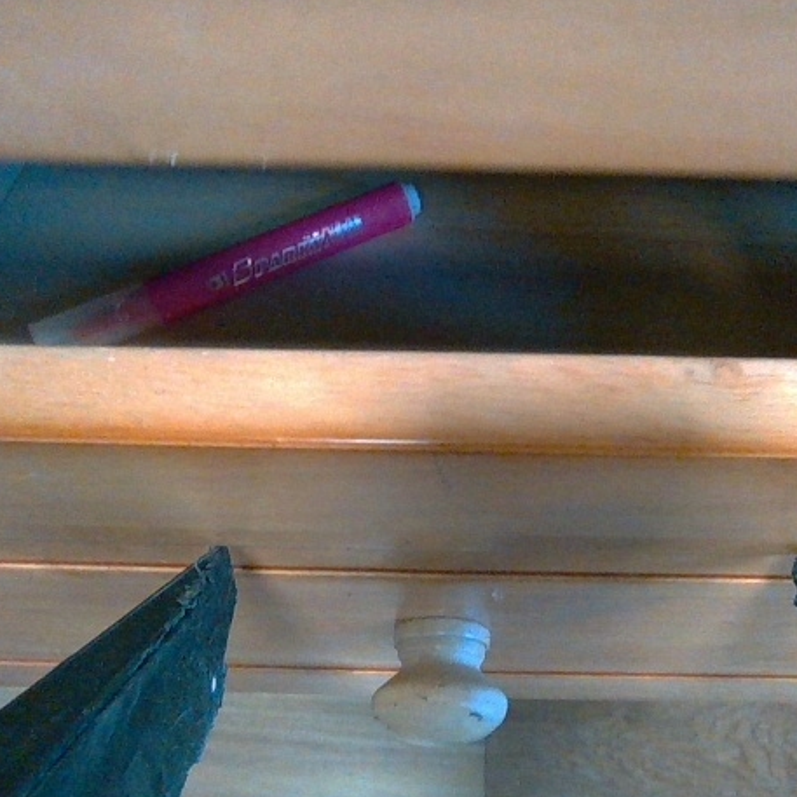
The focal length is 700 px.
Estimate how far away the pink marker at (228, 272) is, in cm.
21.8
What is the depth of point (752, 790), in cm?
41.4
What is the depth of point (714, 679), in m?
0.12
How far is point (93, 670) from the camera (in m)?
0.07
